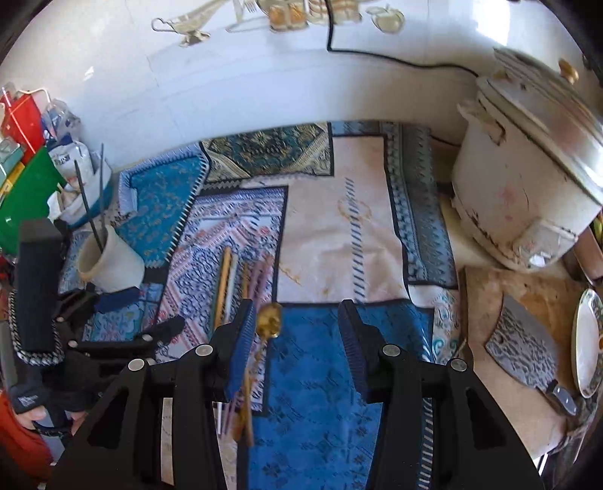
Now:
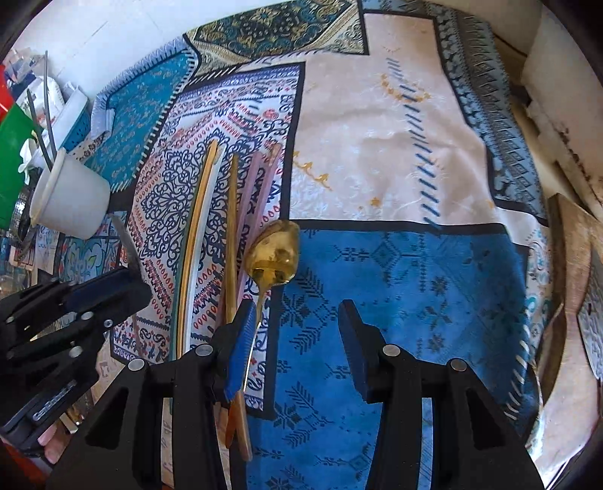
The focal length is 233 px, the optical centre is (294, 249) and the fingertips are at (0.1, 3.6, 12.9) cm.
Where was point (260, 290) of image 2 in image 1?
[261, 340]
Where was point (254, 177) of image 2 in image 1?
[256, 276]
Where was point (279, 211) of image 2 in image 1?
[271, 297]
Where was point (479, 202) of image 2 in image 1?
[391, 286]
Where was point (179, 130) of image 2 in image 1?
[201, 231]
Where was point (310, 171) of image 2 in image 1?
[289, 274]
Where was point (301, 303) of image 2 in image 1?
[284, 347]
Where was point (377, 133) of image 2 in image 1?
[331, 246]
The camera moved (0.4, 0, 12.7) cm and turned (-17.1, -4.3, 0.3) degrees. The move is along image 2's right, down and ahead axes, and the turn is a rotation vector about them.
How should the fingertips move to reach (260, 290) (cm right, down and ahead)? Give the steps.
In image 1: (261, 340)
Lens distortion: too large to triangulate
Estimated depth ≈ 14.5 cm
Right of the camera = (x − centre x) × depth ÷ focal length = (260 − 294) × 14.5 ÷ 233 = -2.1 cm
Down from the camera = (y − centre y) × depth ÷ focal length = (290 − 249) × 14.5 ÷ 233 = 2.6 cm
From the fingertips = (right, down, depth) − fingertips = (-2.1, 2.6, 14.5) − (0.1, 3.6, 12.9) = (-2.2, -1.0, 1.6) cm
Between the fingers? no
